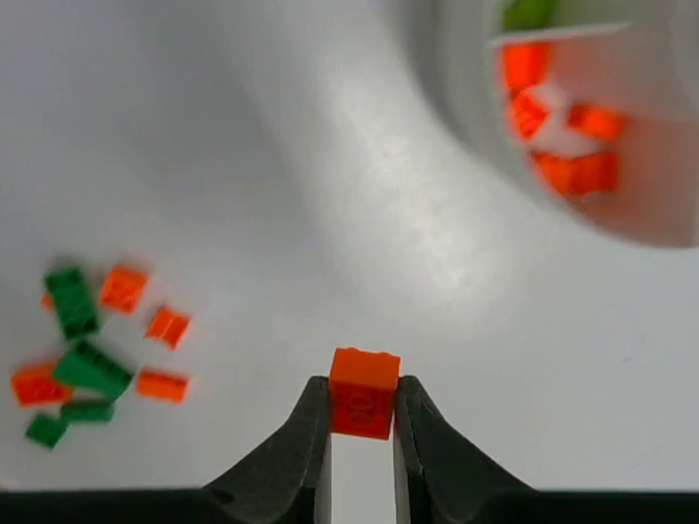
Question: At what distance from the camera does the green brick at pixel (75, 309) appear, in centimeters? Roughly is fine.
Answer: 25 centimeters

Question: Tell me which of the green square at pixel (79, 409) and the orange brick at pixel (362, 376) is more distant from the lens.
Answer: the green square

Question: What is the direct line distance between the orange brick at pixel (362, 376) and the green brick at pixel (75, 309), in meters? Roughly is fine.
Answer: 0.18 meters

